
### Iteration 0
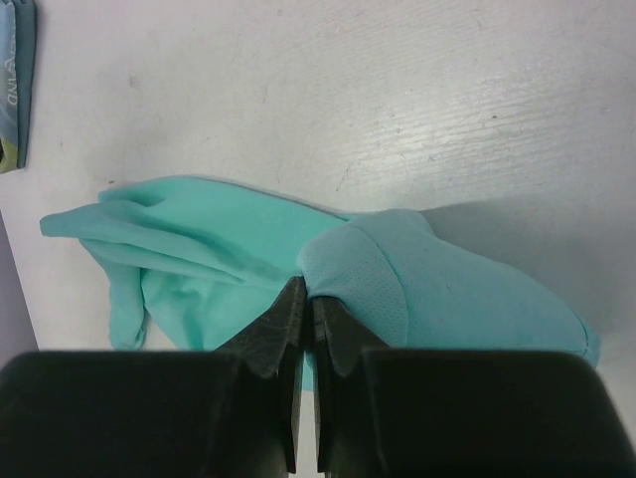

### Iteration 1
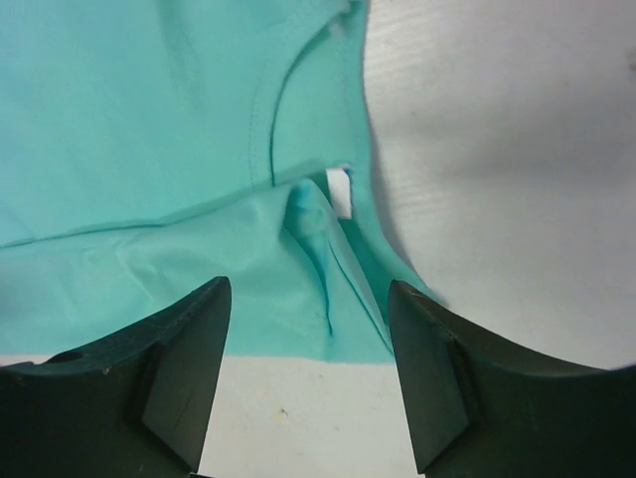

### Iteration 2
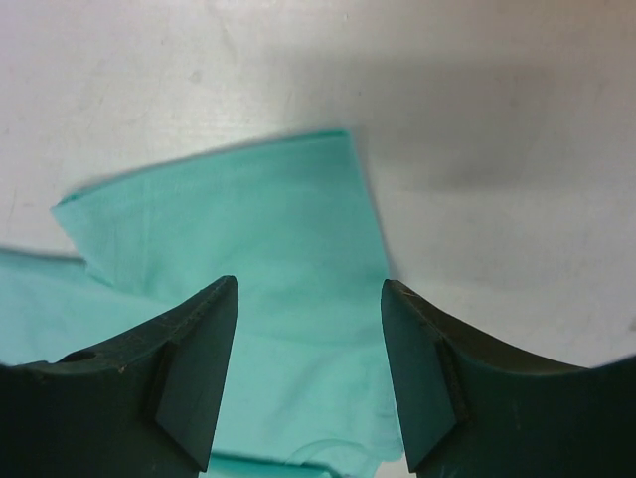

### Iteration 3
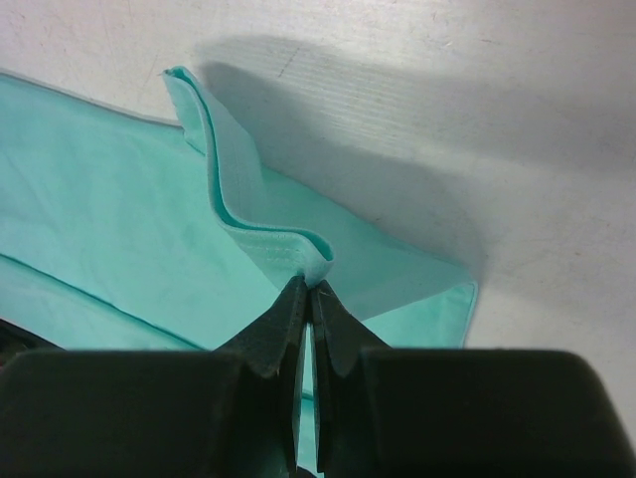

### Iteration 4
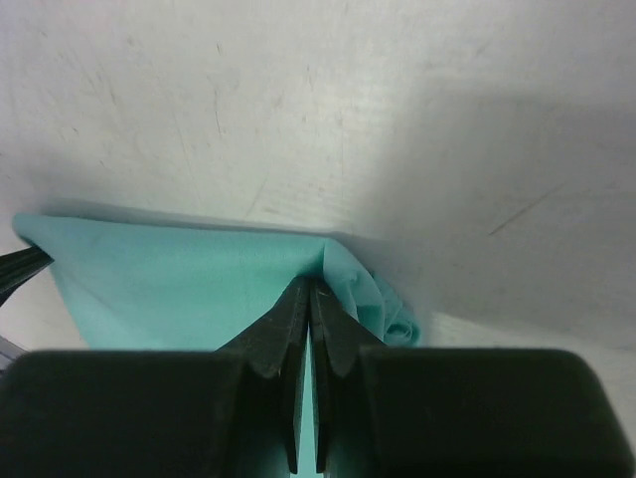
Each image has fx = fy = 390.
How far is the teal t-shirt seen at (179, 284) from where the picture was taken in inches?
7.4
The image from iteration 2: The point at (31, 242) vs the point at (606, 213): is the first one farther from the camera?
yes
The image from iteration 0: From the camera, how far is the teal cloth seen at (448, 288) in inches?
6.4
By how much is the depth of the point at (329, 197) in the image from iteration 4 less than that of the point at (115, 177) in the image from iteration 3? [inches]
6.3
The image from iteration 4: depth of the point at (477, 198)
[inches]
4.1
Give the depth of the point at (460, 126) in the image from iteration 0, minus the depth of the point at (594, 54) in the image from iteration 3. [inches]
3.3
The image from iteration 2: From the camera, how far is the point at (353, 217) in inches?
7.5
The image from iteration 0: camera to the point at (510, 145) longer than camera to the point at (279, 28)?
no
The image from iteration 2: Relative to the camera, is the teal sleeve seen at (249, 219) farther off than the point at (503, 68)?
yes
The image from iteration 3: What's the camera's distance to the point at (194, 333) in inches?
14.1
